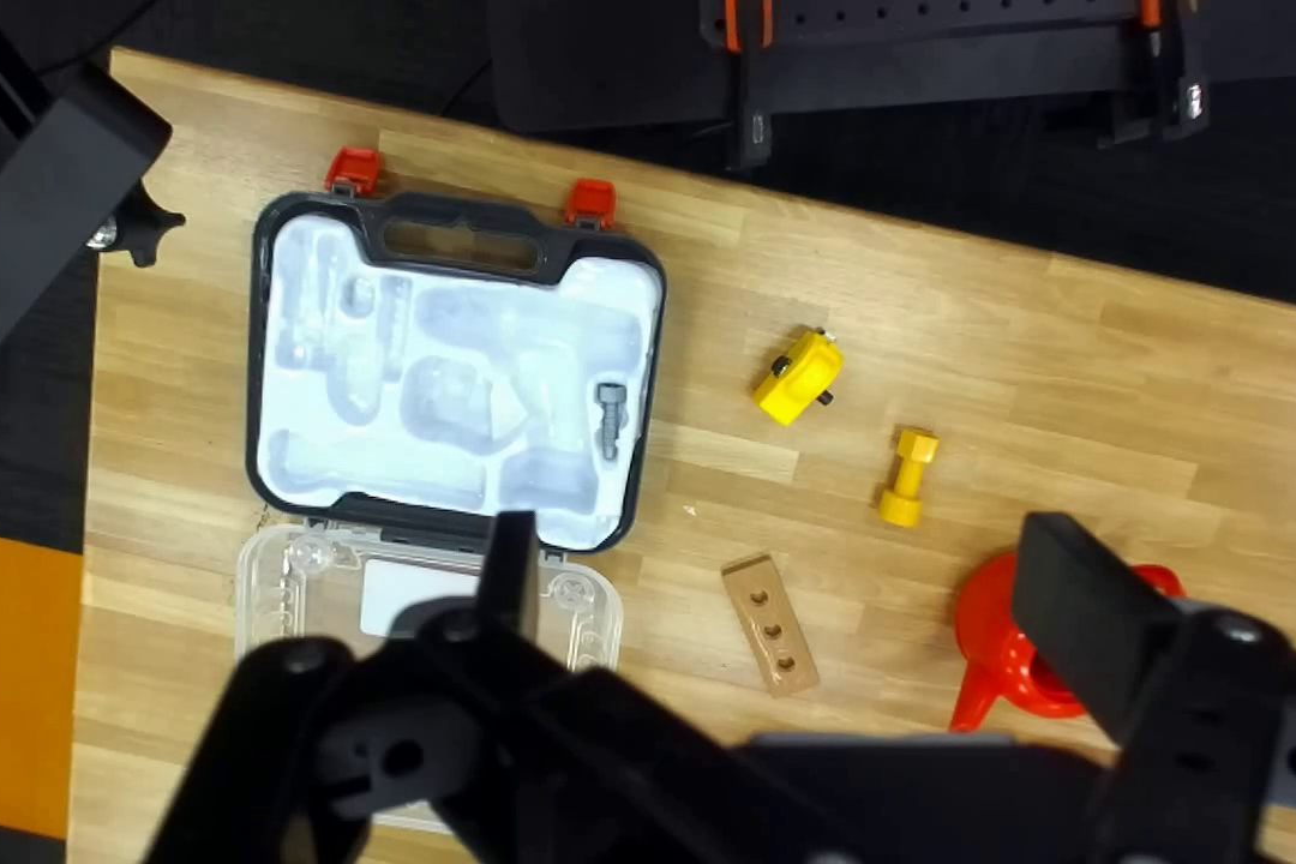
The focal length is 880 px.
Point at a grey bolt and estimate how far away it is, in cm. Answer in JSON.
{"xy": [612, 391], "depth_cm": 60.5}
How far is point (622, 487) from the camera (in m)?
0.62
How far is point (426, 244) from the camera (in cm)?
58.9
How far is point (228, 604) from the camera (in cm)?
72.3
